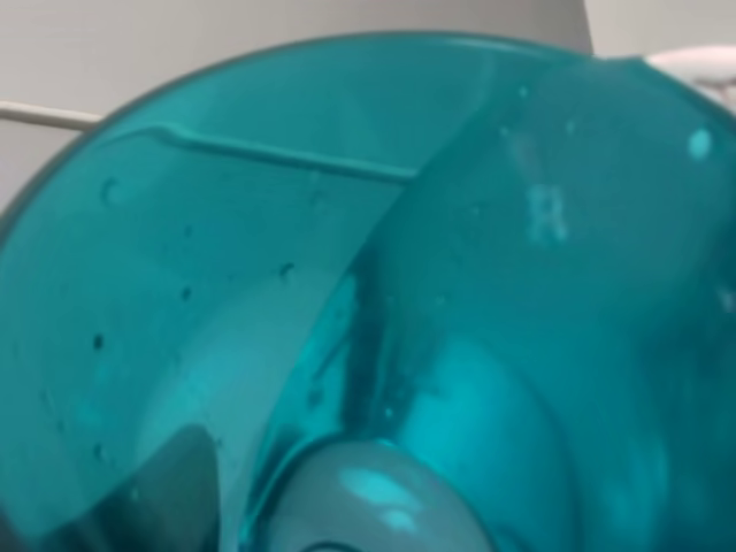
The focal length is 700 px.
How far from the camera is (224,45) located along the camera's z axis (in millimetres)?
312

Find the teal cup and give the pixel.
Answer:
(380,298)

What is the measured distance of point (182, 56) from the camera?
0.300m

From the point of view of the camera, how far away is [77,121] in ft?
0.903
